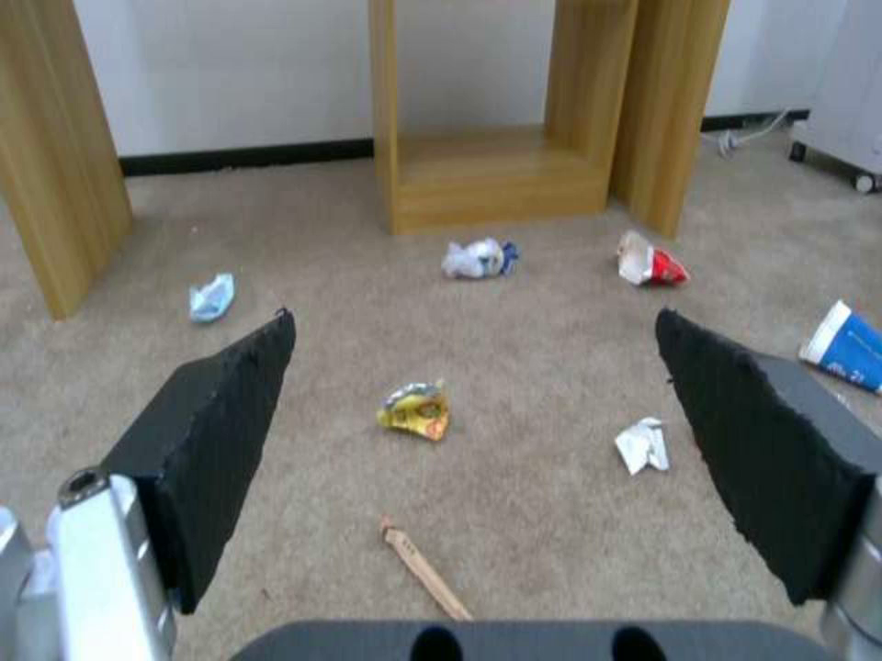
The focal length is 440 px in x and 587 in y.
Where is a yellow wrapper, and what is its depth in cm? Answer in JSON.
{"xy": [416, 409], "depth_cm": 62.8}
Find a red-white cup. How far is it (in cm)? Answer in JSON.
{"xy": [650, 263], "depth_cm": 89.3}
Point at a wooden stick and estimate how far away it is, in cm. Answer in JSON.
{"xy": [424, 568], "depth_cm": 48.4}
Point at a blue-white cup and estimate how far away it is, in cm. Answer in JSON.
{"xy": [845, 346], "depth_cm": 71.2}
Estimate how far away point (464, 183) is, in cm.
107.6
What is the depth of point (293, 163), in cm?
139.9
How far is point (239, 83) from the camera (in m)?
1.291
